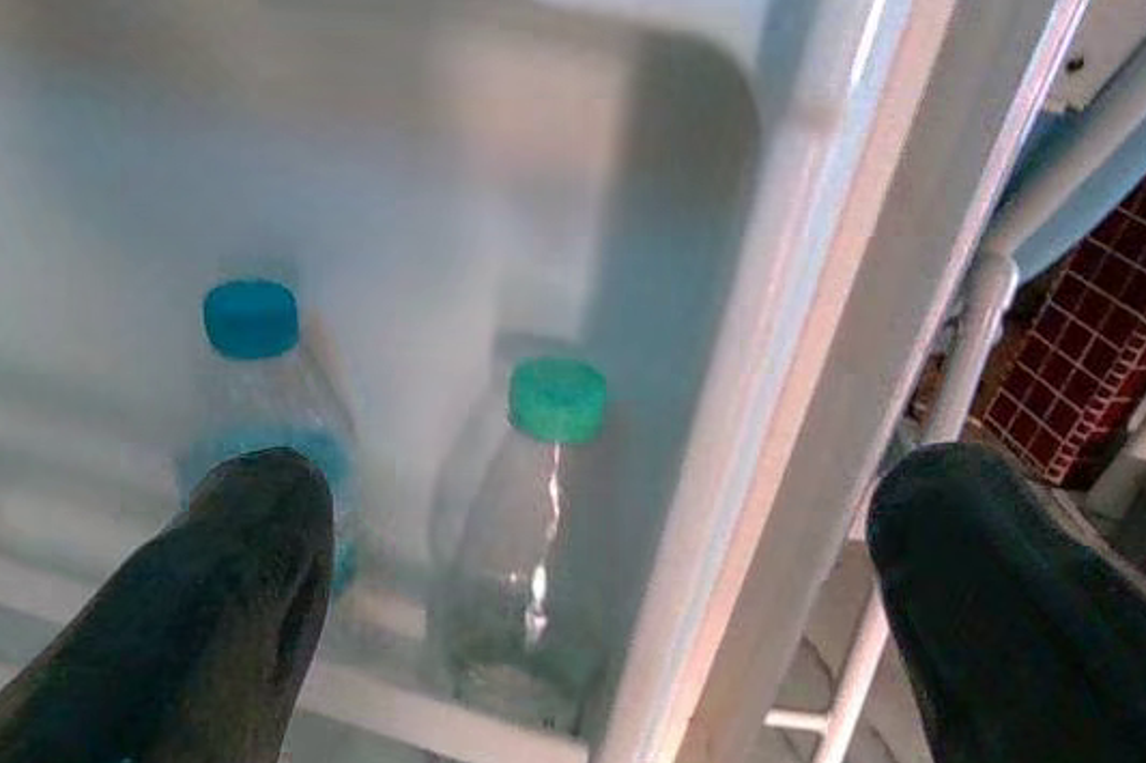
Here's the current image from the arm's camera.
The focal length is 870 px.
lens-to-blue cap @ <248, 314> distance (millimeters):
267
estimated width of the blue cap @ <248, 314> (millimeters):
28
